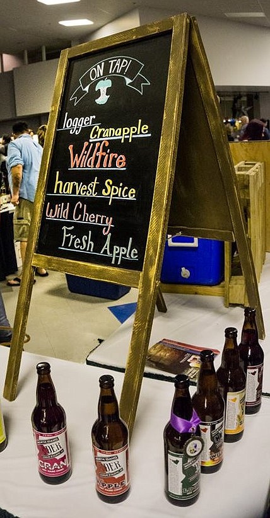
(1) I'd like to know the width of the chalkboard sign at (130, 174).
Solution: 0.55 m
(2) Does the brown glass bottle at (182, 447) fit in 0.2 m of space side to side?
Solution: yes
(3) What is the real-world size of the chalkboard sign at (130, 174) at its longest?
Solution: 1.14 m
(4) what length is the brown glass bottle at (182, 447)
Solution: 0.30 m
